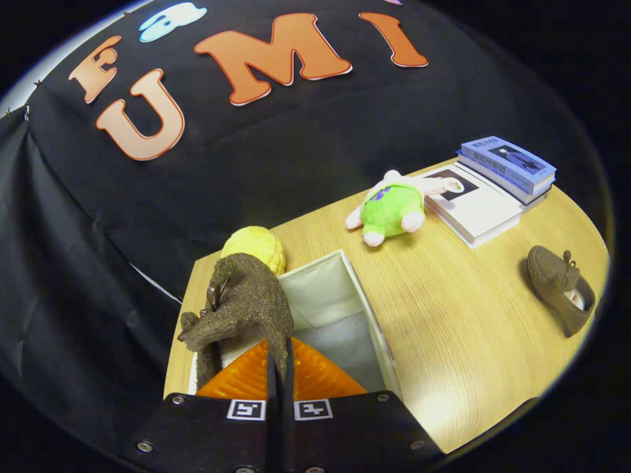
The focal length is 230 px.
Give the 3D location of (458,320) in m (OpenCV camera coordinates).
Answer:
(0.236, 0.146, 0.288)

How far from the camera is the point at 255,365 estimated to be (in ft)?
0.320

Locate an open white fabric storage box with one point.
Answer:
(365, 313)

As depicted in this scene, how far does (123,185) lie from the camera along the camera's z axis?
57.5 centimetres

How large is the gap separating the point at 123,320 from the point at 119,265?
10.32 inches

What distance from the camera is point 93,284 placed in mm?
520

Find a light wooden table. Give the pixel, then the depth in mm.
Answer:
(455, 320), 290 mm

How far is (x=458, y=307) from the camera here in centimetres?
30.5

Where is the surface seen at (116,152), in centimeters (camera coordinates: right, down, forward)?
(-64.2, -34.4, 49.0)

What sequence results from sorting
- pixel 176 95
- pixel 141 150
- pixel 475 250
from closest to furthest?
1. pixel 475 250
2. pixel 176 95
3. pixel 141 150

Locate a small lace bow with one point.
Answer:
(215, 295)

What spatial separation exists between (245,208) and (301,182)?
0.212 metres

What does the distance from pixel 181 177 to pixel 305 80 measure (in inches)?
20.19

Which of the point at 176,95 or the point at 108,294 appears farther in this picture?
the point at 108,294

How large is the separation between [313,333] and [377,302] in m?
0.129

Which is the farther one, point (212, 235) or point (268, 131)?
point (212, 235)

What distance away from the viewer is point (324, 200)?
2.484ft

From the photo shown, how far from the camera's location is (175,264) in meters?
0.850

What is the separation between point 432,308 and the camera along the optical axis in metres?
0.326

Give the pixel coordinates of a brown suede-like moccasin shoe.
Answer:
(240, 308)

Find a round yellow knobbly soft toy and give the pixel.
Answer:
(256, 246)

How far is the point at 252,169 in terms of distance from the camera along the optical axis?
646mm
